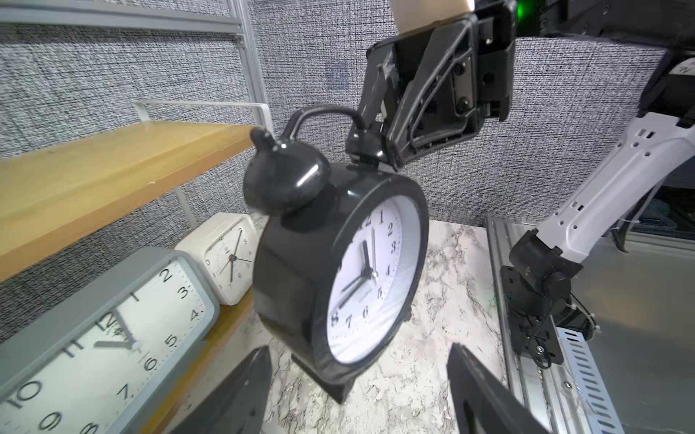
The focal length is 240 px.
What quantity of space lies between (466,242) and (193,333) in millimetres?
590

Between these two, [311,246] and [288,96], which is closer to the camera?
[311,246]

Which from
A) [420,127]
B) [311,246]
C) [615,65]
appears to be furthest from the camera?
[615,65]

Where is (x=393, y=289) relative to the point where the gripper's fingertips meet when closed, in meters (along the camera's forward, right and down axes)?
(0.079, 0.027, -0.004)

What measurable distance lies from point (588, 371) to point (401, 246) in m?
0.440

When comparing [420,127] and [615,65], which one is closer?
[420,127]

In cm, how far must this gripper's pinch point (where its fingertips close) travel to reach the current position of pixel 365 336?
5.8

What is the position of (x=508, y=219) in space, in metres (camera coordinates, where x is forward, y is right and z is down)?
(0.717, 0.451, -0.003)

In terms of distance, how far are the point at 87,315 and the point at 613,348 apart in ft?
2.251

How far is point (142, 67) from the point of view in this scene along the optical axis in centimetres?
50.1

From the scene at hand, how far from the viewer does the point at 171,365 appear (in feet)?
0.750

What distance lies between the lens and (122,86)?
18.94 inches

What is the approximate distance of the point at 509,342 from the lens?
41.7 cm

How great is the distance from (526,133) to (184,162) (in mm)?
713

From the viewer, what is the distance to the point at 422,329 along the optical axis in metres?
0.440

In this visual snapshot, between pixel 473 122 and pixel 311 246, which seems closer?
pixel 311 246

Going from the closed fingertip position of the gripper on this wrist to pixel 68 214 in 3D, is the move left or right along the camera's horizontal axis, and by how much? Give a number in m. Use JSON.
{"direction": "left", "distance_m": 0.180}

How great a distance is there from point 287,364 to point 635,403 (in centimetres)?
51.2

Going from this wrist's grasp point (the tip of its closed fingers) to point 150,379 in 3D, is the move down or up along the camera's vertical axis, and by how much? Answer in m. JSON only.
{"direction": "down", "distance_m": 0.083}

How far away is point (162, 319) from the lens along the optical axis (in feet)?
0.768

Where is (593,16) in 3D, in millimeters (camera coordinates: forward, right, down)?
(216, 211, -171)

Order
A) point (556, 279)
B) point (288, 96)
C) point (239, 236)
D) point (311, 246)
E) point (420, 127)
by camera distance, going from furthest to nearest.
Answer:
point (288, 96), point (556, 279), point (239, 236), point (420, 127), point (311, 246)

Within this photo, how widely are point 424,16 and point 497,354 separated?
0.457 m

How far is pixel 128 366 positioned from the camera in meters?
0.210

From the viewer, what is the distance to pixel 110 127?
1.560 ft

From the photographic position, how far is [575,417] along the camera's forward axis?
332mm

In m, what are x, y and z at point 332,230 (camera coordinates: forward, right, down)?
(0.101, -0.010, 0.004)
